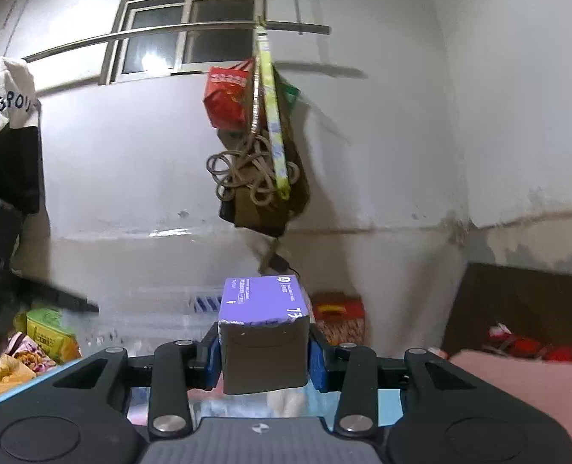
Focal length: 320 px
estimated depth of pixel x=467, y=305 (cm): 112
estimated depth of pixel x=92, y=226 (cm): 112
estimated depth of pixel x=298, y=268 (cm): 119
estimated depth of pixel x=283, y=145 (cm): 93
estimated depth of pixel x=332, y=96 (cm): 124
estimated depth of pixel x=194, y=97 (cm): 119
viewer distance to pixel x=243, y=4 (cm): 128
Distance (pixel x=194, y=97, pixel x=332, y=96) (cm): 57
